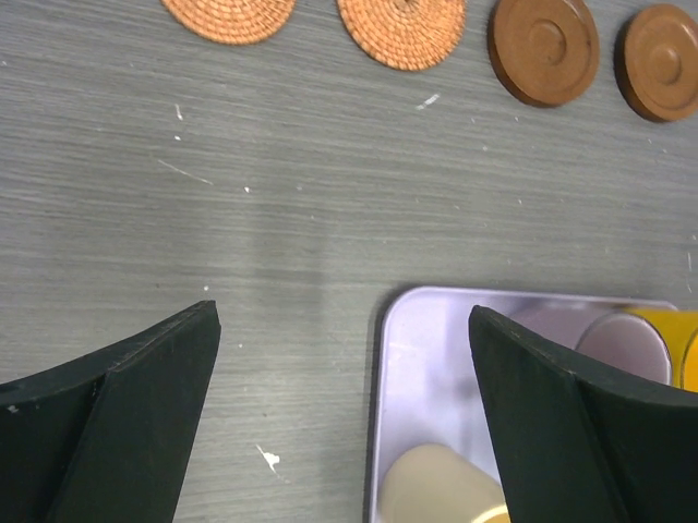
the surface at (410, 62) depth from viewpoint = 0.33 m
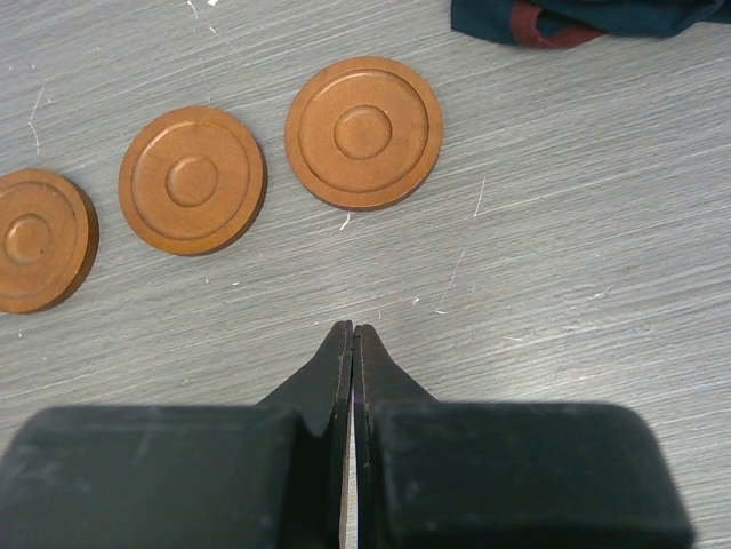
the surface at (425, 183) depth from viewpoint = 0.31 m
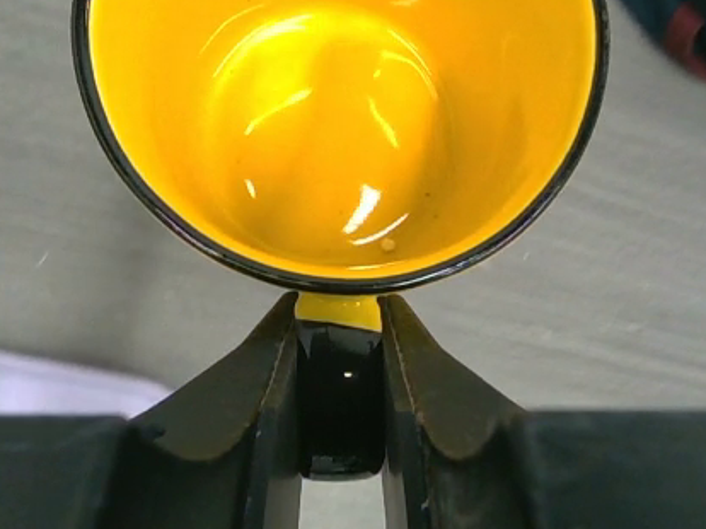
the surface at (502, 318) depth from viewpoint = 0.35 m
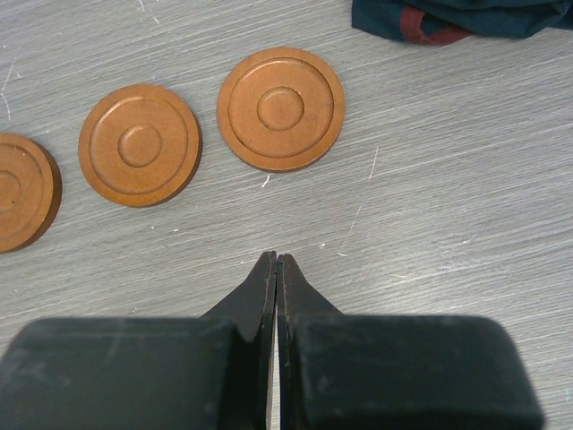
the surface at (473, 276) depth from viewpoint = 0.28 m
